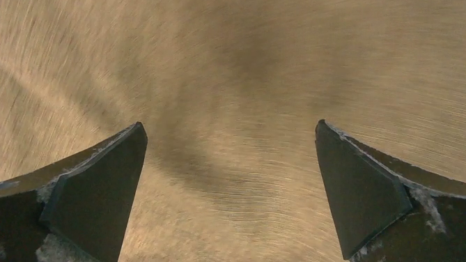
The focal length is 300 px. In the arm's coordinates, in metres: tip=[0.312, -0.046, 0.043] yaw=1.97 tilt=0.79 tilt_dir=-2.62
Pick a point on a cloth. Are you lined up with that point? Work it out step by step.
Cloth: at (229, 35)
Where the gripper would land, going straight down: (237, 117)
Error right in the image ≈ -0.005 m
Error up in the image ≈ 0.050 m
Image right, in the arm's axes = (cos(yaw), sin(yaw)) = (cos(1.97), sin(1.97)) = (-0.389, 0.921)
Image up, in the arm's axes = (-sin(yaw), cos(yaw)) = (-0.921, -0.389)
Move = error right × image right + error up × image up = -0.005 × (-0.389, 0.921) + 0.050 × (-0.921, -0.389) = (-0.044, -0.024) m
Target = tip + move = (0.312, -0.046) + (-0.044, -0.024) = (0.268, -0.070) m
Distance to move = √((-0.044)² + (-0.024)²) = 0.050 m
Lined up (within 0.02 m)? 0.050 ≥ 0.02, so no
